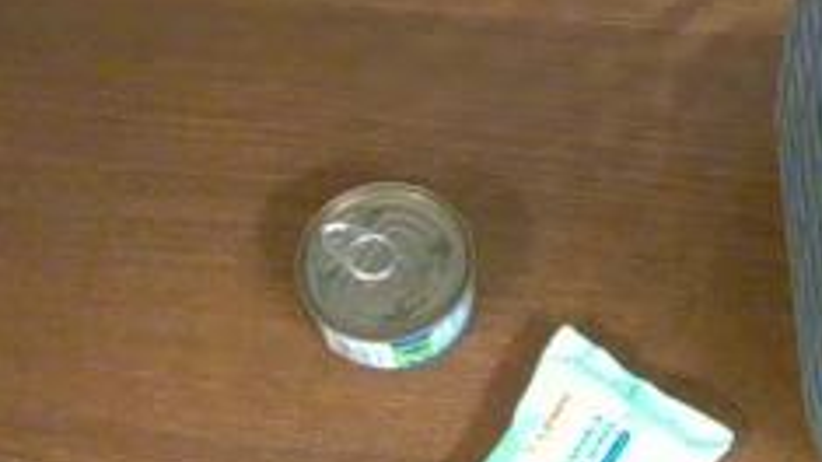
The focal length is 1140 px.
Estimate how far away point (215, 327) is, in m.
0.50
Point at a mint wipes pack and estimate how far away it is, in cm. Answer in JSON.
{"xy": [603, 456], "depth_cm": 44.9}
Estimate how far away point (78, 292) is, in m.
0.51
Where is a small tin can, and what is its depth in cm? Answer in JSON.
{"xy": [386, 253], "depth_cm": 48.5}
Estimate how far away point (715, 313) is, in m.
0.51
